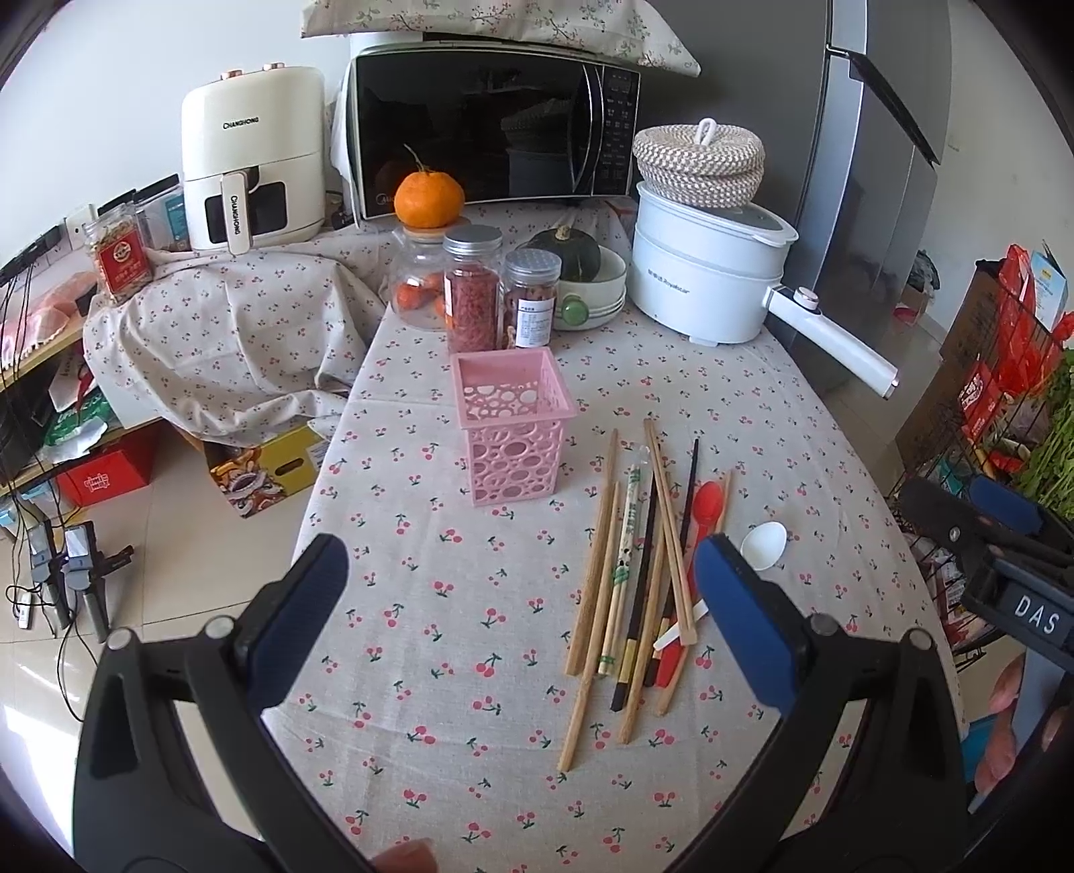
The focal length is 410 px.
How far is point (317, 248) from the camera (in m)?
0.507
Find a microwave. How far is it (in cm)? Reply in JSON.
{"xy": [523, 122], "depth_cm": 48.5}
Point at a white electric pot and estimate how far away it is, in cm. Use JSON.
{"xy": [706, 270], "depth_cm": 43.5}
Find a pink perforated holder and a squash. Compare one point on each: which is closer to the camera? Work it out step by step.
Pink perforated holder: pixel (512, 398), depth ≈ 33.8 cm
Squash: pixel (430, 198), depth ≈ 40.3 cm
Compare the depths: 33.8 < 40.3
Answer: pink perforated holder
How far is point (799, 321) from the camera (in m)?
0.417
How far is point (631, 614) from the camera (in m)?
0.259
